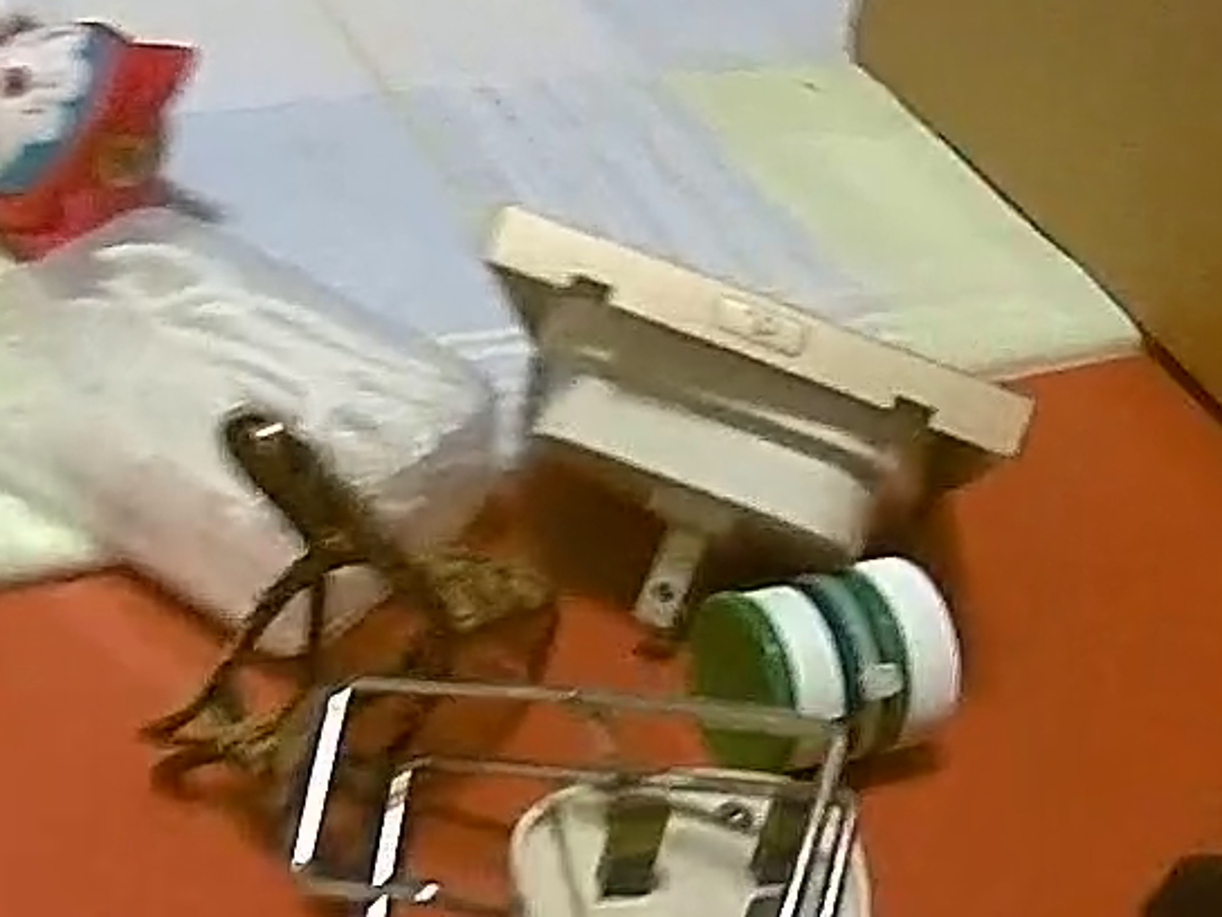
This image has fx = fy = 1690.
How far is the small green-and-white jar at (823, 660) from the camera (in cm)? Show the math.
Actual size ≈ 2.9 cm
Opposite edges: (804, 576), (845, 755)
Size in pixels = √((845 − 804)² + (755 − 576)²) = 184 px
Distance = focal length × actual size / size in pixels = 1690 × 2.9 / 184 = 26.6 cm
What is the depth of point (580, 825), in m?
0.231
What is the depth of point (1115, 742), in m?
0.284
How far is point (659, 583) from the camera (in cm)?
28.0
